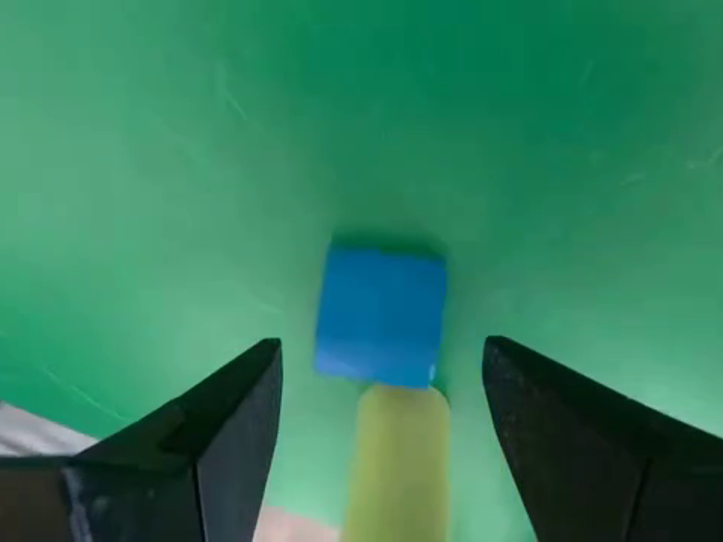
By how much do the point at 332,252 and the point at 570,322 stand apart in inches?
2.62

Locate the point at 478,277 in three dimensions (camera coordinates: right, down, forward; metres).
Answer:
(0.030, 0.002, 0.128)

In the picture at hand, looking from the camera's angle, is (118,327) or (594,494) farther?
(118,327)

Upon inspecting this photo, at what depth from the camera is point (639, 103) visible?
0.09m

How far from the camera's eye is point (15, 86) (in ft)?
0.37

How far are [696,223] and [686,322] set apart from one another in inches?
1.22

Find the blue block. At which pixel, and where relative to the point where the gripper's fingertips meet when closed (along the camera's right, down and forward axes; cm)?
[380, 315], offset (0.0, -0.8, 1.0)

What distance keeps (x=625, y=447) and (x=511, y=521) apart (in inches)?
6.34

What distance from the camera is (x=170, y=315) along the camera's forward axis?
6.28 inches

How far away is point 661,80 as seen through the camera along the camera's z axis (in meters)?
0.09

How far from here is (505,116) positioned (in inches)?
3.93

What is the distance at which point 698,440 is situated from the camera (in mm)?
63

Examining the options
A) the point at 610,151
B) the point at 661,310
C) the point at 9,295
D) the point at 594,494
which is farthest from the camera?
the point at 9,295

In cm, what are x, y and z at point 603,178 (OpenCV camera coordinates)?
(5.1, -2.0, 10.5)

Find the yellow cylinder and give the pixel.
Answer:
[399, 450]

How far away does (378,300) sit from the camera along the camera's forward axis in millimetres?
119

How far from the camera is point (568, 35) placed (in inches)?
3.49

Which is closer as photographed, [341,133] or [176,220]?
[341,133]

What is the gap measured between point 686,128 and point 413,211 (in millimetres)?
56
